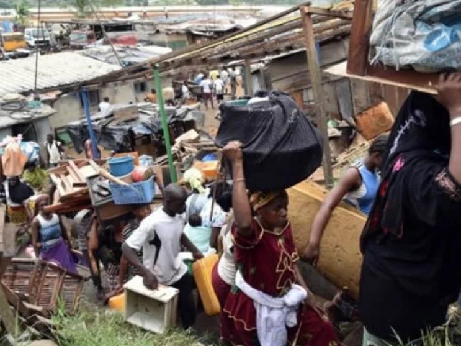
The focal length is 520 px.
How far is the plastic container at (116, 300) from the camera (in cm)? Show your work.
Opposite edges: (121, 292), (121, 312)
Actual span ≈ 19.4 cm
Span in pixels = 312 - 292 = 20 px
Distance = focal length × actual span / span in pixels = 520 × 19.4 / 20 = 504.4 cm
